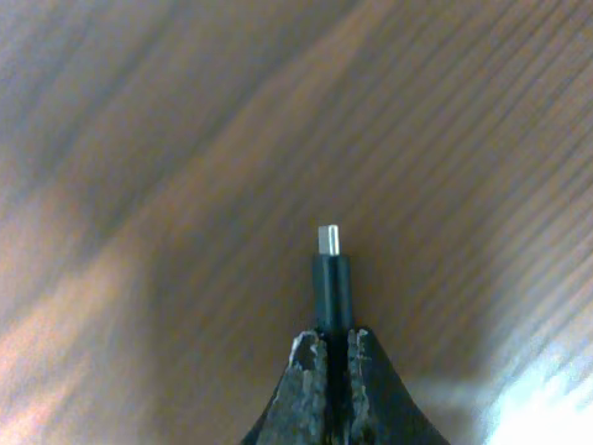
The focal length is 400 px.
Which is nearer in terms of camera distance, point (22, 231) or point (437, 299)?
point (437, 299)

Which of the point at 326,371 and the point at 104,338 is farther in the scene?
the point at 104,338

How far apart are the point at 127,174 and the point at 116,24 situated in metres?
0.043

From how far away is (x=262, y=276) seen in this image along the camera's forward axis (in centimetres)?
10.6

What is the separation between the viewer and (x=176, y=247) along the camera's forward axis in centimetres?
11.1

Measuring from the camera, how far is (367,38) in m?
0.101

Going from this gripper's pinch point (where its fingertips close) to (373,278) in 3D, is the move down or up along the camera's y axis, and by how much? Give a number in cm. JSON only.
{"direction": "up", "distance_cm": 2.0}

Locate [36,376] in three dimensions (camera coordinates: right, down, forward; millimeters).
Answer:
(-73, 44, 119)

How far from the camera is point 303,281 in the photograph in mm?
104

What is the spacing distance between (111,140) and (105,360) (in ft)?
0.200

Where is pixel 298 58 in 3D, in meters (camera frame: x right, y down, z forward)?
(0.001, -0.043, 0.104)

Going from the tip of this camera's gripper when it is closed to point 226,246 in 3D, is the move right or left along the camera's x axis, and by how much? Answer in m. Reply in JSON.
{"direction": "left", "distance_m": 0.026}

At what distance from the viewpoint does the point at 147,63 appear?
113 mm

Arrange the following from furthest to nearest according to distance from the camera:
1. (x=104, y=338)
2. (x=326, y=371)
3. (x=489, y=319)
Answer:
(x=104, y=338), (x=489, y=319), (x=326, y=371)

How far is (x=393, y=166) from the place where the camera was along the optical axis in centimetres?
9.9

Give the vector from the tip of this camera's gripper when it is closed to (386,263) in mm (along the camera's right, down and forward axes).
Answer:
(15, -24, 5)

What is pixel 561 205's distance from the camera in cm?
9.1

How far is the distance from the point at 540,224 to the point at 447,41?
1.99 inches

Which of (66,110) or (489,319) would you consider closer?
(489,319)

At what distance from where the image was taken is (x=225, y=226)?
4.26 inches

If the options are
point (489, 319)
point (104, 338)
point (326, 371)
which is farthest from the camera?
point (104, 338)

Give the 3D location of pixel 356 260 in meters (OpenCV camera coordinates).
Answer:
(0.015, 0.010, 0.101)

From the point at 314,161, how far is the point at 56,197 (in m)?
0.075

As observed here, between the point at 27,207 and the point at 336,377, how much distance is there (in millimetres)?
103

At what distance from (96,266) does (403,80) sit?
9.7 centimetres

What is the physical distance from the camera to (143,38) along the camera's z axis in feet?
0.372

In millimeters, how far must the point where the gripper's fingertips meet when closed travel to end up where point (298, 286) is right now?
21
